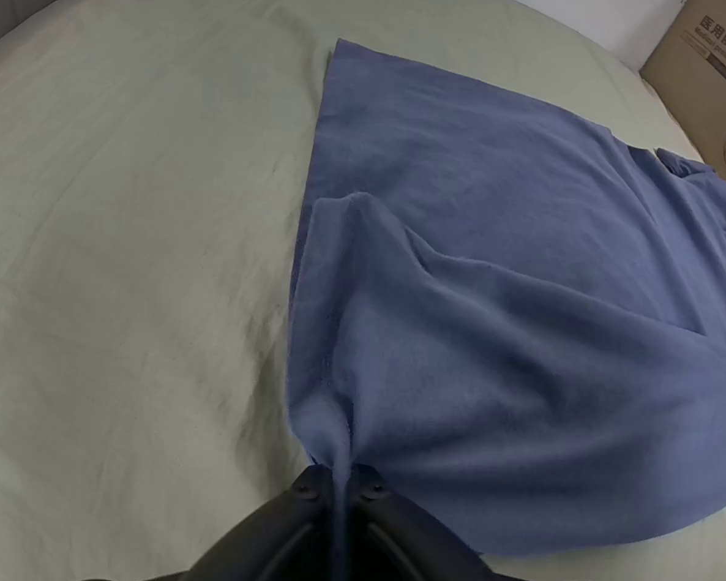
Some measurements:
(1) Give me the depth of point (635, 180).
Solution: 24.7 centimetres
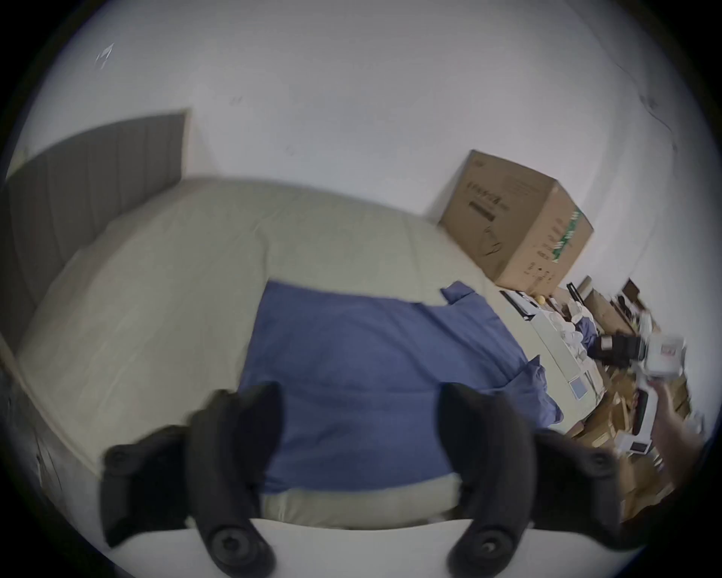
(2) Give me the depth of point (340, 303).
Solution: 39.5 centimetres
